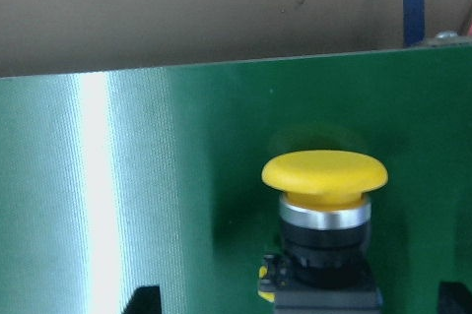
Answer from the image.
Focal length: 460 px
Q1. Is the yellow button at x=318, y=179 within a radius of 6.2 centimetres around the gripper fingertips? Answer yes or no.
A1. yes

